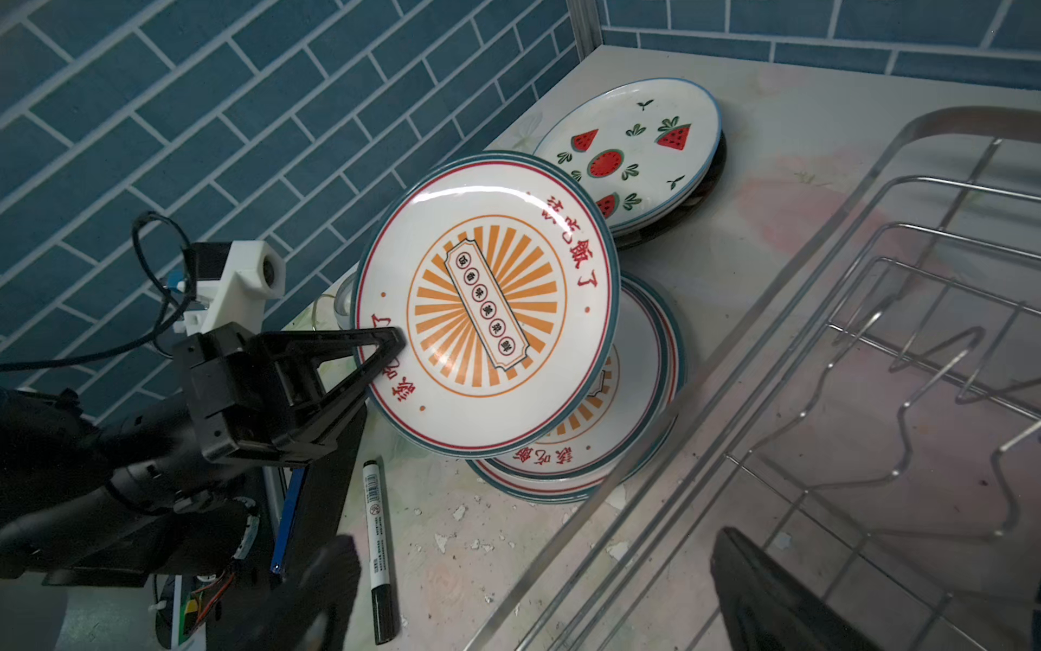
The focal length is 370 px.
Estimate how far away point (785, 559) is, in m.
0.214
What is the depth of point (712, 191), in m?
0.336
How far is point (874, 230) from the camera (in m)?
0.292
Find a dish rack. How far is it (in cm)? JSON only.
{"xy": [854, 421], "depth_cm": 23.4}
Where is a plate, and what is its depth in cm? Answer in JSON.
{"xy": [489, 269], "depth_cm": 24.2}
